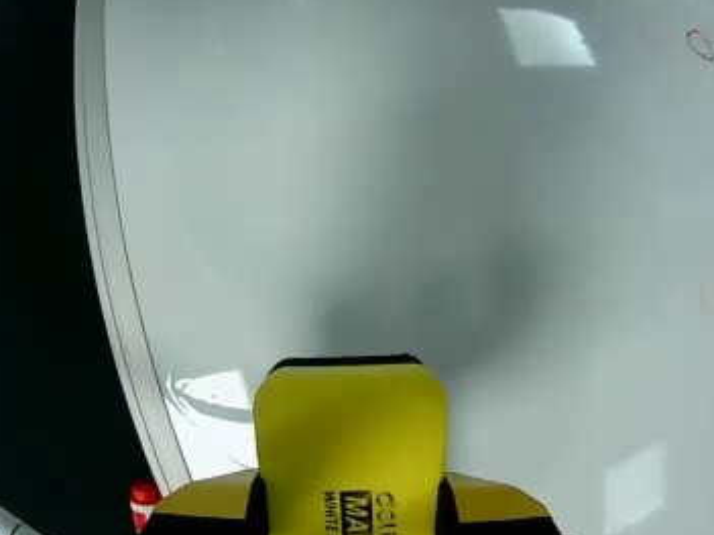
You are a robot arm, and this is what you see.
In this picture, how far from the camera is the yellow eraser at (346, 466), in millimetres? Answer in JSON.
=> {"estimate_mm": 90}
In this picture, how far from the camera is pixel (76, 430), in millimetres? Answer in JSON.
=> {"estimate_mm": 158}
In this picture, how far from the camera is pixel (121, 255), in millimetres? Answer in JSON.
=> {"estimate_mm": 162}
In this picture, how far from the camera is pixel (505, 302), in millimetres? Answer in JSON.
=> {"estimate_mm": 176}
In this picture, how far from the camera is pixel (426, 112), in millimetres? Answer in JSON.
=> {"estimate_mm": 177}
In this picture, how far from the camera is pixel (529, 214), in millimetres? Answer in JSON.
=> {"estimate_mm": 179}
